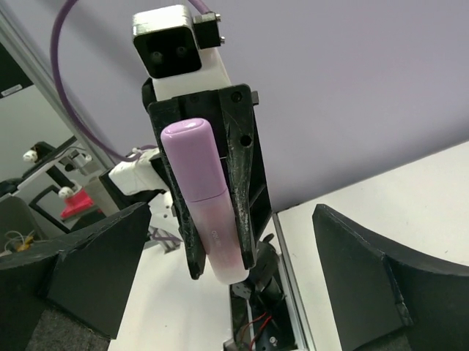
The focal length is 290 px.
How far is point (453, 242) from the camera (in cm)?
50.0
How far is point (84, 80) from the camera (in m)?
0.599
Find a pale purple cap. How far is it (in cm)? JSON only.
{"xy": [187, 139], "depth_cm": 12.8}
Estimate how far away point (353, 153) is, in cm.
73.9
